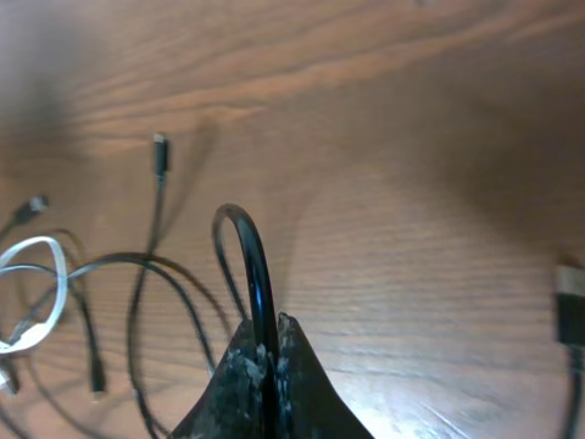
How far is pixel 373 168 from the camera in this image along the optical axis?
229mm

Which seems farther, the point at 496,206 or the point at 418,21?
the point at 418,21

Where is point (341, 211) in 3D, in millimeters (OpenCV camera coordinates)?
(28, -5, 233)

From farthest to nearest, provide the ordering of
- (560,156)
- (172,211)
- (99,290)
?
(99,290) > (172,211) > (560,156)

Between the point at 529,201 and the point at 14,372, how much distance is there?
417 mm

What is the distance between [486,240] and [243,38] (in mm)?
206

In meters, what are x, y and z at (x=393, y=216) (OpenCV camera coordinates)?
(0.054, -0.002, 0.221)

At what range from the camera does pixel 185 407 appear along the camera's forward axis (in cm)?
25.9

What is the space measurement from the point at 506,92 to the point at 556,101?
2.2 centimetres

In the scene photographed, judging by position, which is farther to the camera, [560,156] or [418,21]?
[418,21]

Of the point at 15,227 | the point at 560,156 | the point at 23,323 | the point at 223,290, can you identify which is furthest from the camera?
the point at 15,227

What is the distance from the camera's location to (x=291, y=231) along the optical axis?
0.244 meters

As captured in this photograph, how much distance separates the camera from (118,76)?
1.076 ft

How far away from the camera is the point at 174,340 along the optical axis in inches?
10.58

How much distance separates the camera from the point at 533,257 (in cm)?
19.3

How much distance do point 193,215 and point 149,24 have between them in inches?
6.83

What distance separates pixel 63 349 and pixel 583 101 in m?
0.382

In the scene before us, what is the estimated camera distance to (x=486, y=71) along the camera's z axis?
0.212 meters

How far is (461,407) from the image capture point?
197 mm

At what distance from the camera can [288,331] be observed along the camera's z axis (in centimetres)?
8.9

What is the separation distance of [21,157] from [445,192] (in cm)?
38.9

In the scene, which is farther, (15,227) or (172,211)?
(15,227)

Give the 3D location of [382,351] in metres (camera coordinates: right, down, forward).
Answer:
(0.047, 0.070, 0.215)
